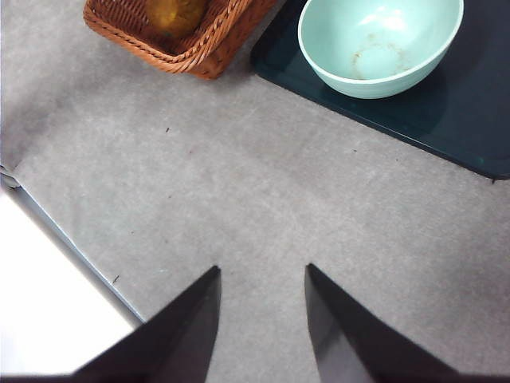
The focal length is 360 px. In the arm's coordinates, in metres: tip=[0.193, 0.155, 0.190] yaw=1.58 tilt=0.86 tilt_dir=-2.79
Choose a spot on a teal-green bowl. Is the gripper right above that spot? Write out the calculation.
Teal-green bowl: pixel (370, 48)
Going straight down, the gripper lands at: (343, 318)
Error right in the image ≈ 0.047 m
Error up in the image ≈ 0.229 m
Image right, in the arm's axes = (cos(yaw), sin(yaw)) = (cos(1.58), sin(1.58)) = (-0.009, 1.000)
Image up, in the arm's axes = (-sin(yaw), cos(yaw)) = (-1.000, -0.009)
Move = error right * image right + error up * image up = 0.047 * (-0.009, 1.000) + 0.229 * (-1.000, -0.009) = (-0.229, 0.045) m
Target = tip + move = (0.193, 0.155) + (-0.229, 0.045) = (-0.036, 0.200) m
Distance to move = sqrt((-0.229)^2 + 0.045^2) = 0.233 m
Lined up (within 0.02 m)? 0.233 >= 0.02, so no
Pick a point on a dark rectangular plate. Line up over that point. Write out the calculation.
Dark rectangular plate: pixel (454, 116)
Going straight down, the gripper lands at: (343, 318)
Error right in the image ≈ 0.101 m
Error up in the image ≈ 0.149 m
Image right, in the arm's axes = (cos(yaw), sin(yaw)) = (cos(1.58), sin(1.58)) = (-0.009, 1.000)
Image up, in the arm's axes = (-sin(yaw), cos(yaw)) = (-1.000, -0.009)
Move = error right * image right + error up * image up = 0.101 * (-0.009, 1.000) + 0.149 * (-1.000, -0.009) = (-0.150, 0.100) m
Target = tip + move = (0.193, 0.155) + (-0.150, 0.100) = (0.043, 0.255) m
Distance to move = sqrt((-0.150)^2 + 0.100^2) = 0.180 m
Already lined up (within 0.02 m)? 0.180 >= 0.02, so no
